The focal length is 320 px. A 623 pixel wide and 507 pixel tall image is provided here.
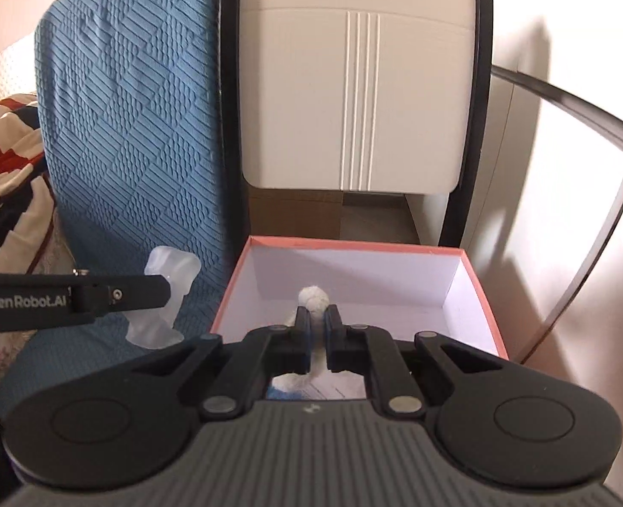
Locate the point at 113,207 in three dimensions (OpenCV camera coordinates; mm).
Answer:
(-331, -74, 449)

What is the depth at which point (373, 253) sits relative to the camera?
423 mm

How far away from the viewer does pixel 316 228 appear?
98.5cm

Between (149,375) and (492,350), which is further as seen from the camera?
(492,350)

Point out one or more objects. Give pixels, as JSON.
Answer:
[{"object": "striped blanket", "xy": [2, 162]}, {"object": "curved dark metal bar", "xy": [585, 106]}, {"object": "fluffy cream ring", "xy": [314, 298]}]

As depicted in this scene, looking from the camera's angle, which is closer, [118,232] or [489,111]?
[118,232]

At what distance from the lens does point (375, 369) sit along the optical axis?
7.2cm

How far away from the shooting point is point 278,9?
0.944ft

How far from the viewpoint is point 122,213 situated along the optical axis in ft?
1.497

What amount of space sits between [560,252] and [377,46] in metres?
0.346

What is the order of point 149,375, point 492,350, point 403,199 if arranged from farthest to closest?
point 403,199 > point 492,350 > point 149,375

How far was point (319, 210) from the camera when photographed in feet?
3.121

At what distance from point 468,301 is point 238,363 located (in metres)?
0.381

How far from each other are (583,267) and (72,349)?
0.716 m

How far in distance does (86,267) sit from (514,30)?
0.948 metres

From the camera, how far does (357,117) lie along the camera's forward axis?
0.359 meters

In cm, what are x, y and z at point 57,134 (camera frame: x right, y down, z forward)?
(-42.9, -19.3, 37.2)

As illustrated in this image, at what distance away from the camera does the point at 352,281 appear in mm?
455
